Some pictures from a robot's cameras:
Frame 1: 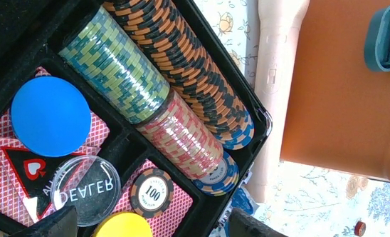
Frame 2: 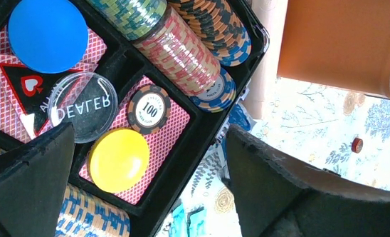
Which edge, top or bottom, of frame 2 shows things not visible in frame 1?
bottom
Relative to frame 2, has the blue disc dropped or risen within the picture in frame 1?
dropped
